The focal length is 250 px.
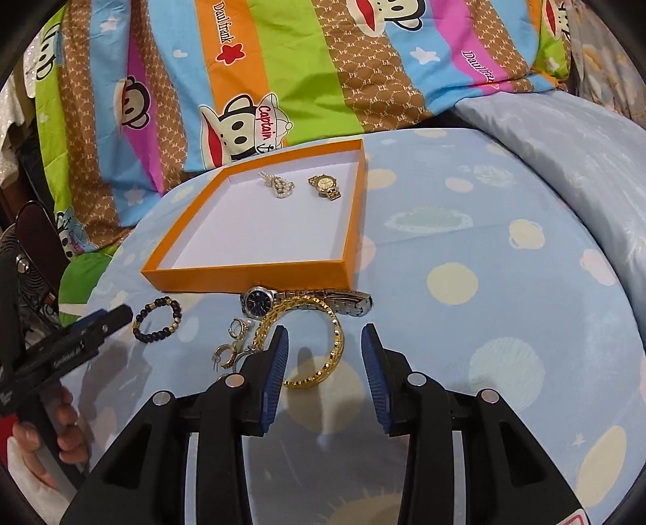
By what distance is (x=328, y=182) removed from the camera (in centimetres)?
25.1

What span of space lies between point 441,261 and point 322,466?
0.15m

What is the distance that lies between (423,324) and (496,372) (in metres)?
0.05

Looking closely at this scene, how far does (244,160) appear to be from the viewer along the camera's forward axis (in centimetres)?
40.9

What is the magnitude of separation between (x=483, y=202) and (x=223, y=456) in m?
0.25

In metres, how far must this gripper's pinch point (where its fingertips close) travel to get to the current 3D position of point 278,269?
0.06

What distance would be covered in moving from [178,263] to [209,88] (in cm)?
44.2

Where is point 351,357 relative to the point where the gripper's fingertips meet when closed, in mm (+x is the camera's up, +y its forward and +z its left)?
(-12, 7, -14)

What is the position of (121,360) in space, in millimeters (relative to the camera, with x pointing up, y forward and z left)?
(-89, 177, 202)

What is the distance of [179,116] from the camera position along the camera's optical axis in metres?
0.46

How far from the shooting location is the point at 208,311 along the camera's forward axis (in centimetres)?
18.8

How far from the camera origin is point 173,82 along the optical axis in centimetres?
39.8

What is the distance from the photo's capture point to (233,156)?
18.57 inches

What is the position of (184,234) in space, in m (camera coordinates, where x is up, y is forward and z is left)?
(0.044, 0.262, 0.165)

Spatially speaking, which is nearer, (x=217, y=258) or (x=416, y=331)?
(x=416, y=331)

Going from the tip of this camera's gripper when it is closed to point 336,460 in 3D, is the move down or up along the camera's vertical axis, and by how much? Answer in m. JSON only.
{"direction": "down", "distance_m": 0.057}

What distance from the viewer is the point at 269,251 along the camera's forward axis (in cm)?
21.8

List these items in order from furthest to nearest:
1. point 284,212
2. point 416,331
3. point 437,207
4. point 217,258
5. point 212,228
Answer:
point 212,228 > point 284,212 > point 217,258 > point 437,207 > point 416,331

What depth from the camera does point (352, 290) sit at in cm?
16.7

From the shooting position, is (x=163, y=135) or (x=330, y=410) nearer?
(x=330, y=410)

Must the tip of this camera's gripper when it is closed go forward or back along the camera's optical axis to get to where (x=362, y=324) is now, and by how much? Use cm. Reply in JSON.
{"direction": "forward", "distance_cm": 2.0}

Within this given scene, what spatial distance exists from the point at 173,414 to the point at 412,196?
0.782 ft

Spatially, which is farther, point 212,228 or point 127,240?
point 127,240

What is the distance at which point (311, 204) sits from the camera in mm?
249

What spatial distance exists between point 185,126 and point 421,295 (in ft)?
2.06

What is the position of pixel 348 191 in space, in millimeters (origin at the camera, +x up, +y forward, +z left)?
(82, 249, -24)

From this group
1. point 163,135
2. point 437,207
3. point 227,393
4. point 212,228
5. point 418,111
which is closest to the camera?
point 227,393
